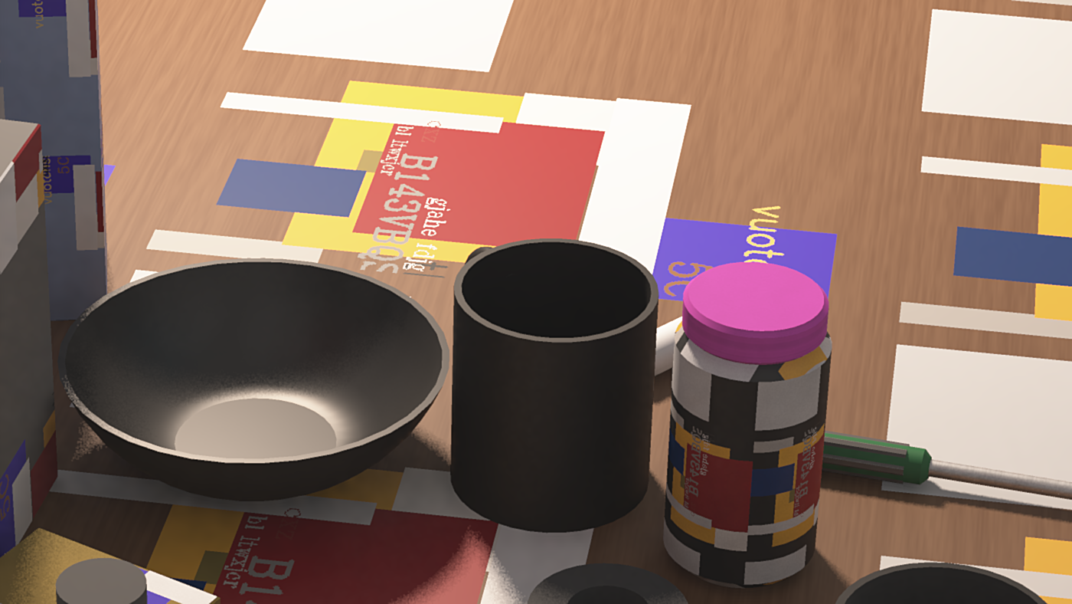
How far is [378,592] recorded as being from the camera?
137.8 cm

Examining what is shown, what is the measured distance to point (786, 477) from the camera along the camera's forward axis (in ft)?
4.457

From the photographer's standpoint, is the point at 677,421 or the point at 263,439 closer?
the point at 677,421

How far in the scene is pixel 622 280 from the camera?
56.49 inches

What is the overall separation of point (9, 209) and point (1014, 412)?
17.62 inches

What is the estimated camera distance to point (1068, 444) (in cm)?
148.5

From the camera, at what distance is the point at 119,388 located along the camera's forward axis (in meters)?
1.467

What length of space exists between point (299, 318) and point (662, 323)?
0.167 m

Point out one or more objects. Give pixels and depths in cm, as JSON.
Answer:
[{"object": "mug", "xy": [552, 397], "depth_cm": 138.4}, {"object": "jar", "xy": [747, 424], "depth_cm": 134.2}]

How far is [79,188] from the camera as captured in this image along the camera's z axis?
4.970 feet

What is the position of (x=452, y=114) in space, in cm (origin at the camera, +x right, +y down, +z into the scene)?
(-4.1, -9.2, 172.7)

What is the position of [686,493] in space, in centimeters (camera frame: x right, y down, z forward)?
(5.9, 7.5, 137.1)

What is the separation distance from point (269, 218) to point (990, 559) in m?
0.404

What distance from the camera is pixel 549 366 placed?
137.7 cm

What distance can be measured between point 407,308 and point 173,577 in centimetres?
16.9

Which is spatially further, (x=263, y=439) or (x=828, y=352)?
(x=263, y=439)

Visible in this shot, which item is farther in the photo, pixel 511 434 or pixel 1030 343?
pixel 1030 343

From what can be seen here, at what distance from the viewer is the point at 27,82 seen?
4.877 ft
